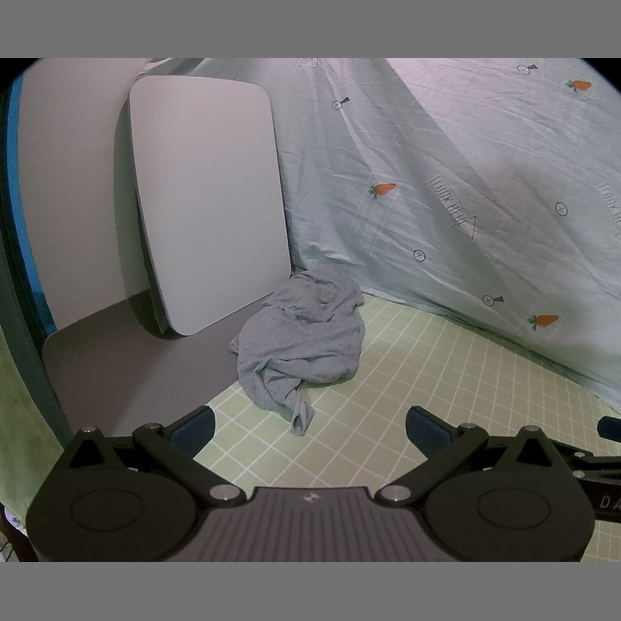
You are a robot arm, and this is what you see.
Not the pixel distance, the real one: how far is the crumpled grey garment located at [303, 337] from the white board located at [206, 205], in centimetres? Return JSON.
{"answer_cm": 37}
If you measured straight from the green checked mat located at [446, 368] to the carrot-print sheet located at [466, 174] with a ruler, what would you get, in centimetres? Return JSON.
{"answer_cm": 41}
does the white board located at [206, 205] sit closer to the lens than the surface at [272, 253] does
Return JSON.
{"answer": true}
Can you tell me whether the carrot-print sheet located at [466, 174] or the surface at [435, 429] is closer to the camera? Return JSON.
{"answer": "surface at [435, 429]"}
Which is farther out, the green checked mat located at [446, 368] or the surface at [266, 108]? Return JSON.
{"answer": "surface at [266, 108]"}
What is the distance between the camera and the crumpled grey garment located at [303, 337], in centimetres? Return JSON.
{"answer_cm": 54}
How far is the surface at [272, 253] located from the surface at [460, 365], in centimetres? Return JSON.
{"answer_cm": 54}
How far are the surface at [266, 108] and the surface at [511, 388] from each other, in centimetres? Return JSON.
{"answer_cm": 91}
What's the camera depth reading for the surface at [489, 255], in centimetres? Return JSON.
{"answer_cm": 54}
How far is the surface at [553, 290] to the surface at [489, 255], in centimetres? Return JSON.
{"answer_cm": 17}
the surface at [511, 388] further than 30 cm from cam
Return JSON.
{"answer": true}
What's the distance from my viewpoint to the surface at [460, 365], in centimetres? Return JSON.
{"answer_cm": 55}
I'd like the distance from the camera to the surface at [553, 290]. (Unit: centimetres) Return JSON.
{"answer_cm": 48}
